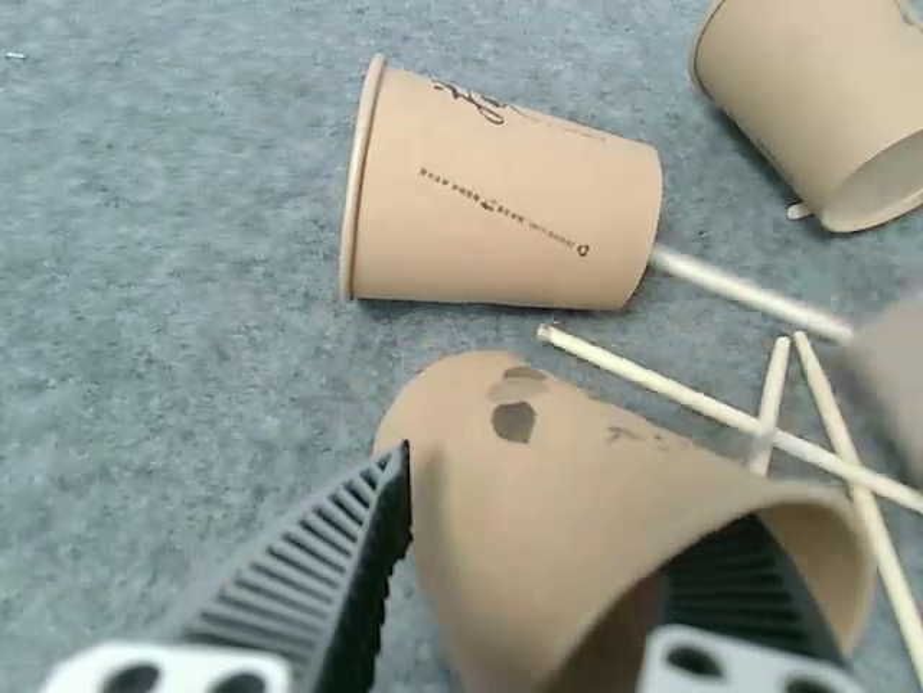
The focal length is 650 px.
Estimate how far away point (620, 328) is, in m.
0.223
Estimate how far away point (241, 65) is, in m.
0.294
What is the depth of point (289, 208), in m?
0.249
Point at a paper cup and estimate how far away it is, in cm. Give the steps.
Location: (485, 201)
Edge pixels: (349, 174), (656, 216)
Size in pixels = √((656 - 349)² + (216 - 174)²) = 310 px
True size ≈ 8.6 cm
Distance = focal length × true size / size in pixels = 650 × 8.6 / 310 = 18.0 cm
